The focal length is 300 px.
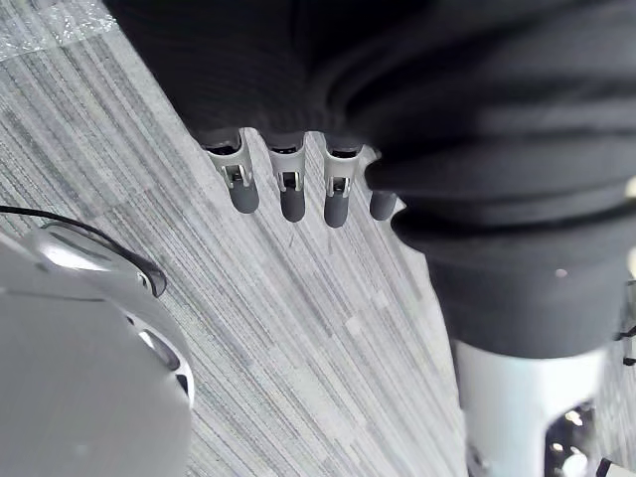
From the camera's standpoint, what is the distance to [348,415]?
81.4 centimetres

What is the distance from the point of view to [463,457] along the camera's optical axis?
111.5 cm

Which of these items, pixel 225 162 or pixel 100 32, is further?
pixel 100 32

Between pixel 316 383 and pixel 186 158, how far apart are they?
581mm

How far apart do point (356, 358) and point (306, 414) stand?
0.602ft

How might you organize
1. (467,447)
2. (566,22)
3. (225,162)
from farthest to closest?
(225,162) > (467,447) > (566,22)

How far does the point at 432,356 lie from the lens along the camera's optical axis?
0.967 m

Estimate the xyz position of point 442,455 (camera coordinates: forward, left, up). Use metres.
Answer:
(1.046, -0.399, -0.706)

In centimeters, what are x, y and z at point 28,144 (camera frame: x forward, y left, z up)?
(43.2, 43.4, 15.5)

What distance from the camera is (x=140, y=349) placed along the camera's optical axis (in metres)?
0.191

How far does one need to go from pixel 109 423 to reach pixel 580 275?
0.179 m

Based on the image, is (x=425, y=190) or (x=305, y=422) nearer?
(x=425, y=190)

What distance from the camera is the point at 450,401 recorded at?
3.412ft

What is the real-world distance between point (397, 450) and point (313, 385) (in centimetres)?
41.6

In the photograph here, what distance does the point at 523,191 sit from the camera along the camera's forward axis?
5.3cm

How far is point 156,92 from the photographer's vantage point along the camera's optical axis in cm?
50.2

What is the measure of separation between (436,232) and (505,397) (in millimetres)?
42

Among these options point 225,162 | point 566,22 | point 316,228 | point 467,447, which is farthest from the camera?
point 316,228

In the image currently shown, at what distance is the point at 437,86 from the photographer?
0.162 feet

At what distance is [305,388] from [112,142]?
635mm

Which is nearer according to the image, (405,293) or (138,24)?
(138,24)

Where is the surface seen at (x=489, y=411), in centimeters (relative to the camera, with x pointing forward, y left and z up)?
(7.4, -4.0, -3.9)

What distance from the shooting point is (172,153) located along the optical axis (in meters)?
0.523
